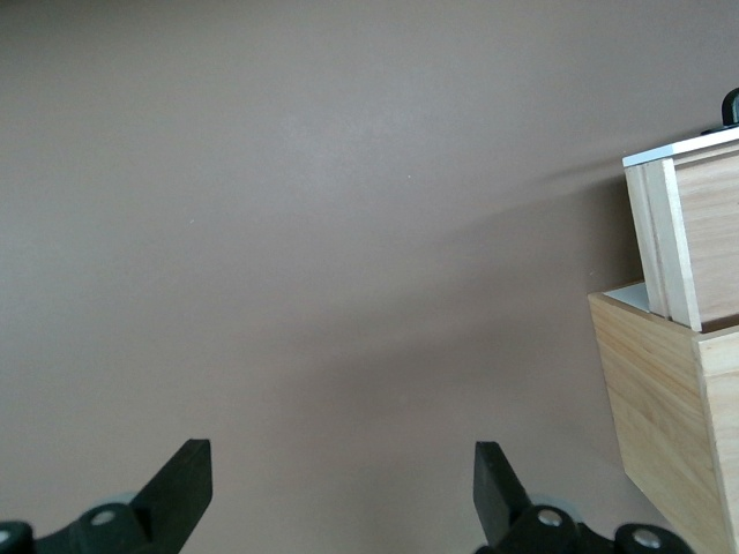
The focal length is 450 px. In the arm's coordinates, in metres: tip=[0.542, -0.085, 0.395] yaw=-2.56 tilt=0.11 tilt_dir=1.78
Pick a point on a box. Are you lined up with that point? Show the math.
Box: at (670, 394)
Going straight down, the gripper lands at: (377, 271)
Offset right in the picture ≈ 0.285 m
Offset up in the picture ≈ -0.101 m
Picture right, in the arm's axes = (cos(yaw), sin(yaw)) = (cos(-2.56), sin(-2.56)) = (-0.836, -0.549)
Picture up, in the arm's axes = (-sin(yaw), cos(yaw)) = (0.549, -0.836)
Move = offset right × picture right + offset up × picture up = 0.285 × (-0.836, -0.549) + (-0.101) × (0.549, -0.836) = (-0.294, -0.072) m
New position = tip + move = (0.542, -0.085) + (-0.294, -0.072) = (0.248, -0.157) m
Distance to move = √((-0.294)² + (-0.072)²) = 0.303 m
Lined up (within 0.02 m)? 0.303 ≥ 0.02, so no
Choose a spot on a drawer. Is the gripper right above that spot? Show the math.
Drawer: at (693, 231)
Going straight down, the gripper lands at: (377, 271)
Offset right in the picture ≈ 0.298 m
Offset up in the picture ≈ 0.054 m
Picture right, in the arm's axes = (cos(yaw), sin(yaw)) = (cos(-2.56), sin(-2.56)) = (-0.836, -0.549)
Picture up, in the arm's axes = (-sin(yaw), cos(yaw)) = (0.549, -0.836)
Move = offset right × picture right + offset up × picture up = 0.298 × (-0.836, -0.549) + 0.054 × (0.549, -0.836) = (-0.219, -0.209) m
New position = tip + move = (0.542, -0.085) + (-0.219, -0.209) = (0.323, -0.294) m
Distance to move = √((-0.219)² + (-0.209)²) = 0.303 m
Lined up (within 0.02 m)? 0.303 ≥ 0.02, so no
